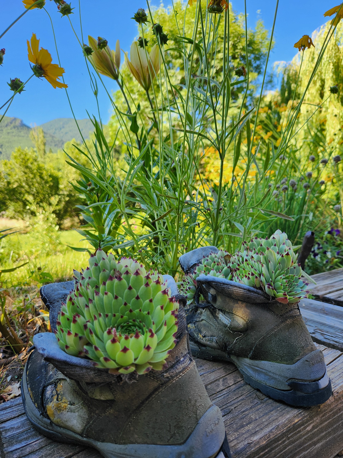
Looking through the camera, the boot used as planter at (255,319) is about nineteen inches away.
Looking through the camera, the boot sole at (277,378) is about eighteen inches away.
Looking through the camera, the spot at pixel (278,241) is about twenty-one inches away.
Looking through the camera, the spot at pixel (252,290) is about nineteen inches away.
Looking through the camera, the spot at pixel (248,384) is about twenty inches away.
